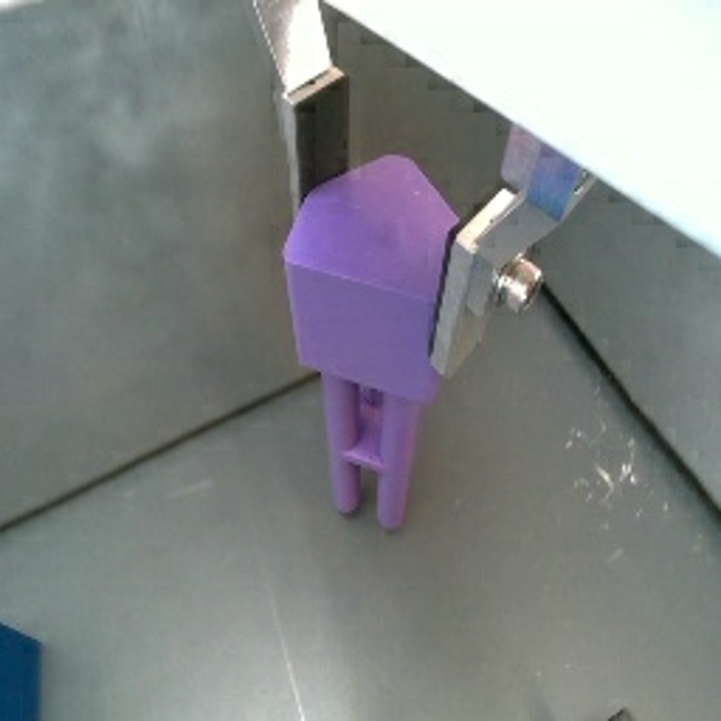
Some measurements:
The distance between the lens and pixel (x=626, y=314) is 12 inches.
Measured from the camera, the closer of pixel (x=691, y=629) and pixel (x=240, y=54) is pixel (x=691, y=629).
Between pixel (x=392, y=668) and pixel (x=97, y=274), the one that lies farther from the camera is pixel (x=97, y=274).
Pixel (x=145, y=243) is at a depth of 11 inches.
